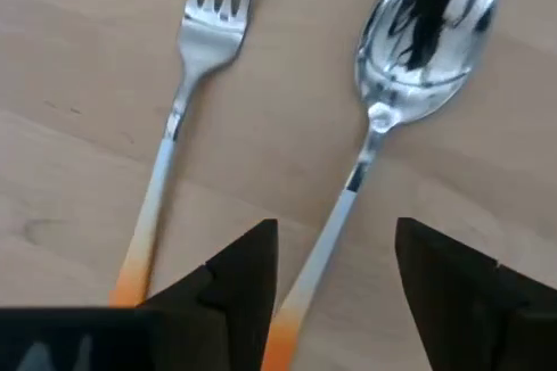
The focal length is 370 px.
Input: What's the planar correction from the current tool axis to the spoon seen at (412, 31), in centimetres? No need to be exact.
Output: right by 3 cm / up by 6 cm
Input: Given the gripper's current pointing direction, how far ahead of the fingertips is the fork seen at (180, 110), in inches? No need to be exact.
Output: about 2 in
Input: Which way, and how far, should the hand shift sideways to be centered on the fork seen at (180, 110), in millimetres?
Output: left by 57 mm
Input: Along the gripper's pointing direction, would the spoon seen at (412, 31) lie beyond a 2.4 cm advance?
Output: yes
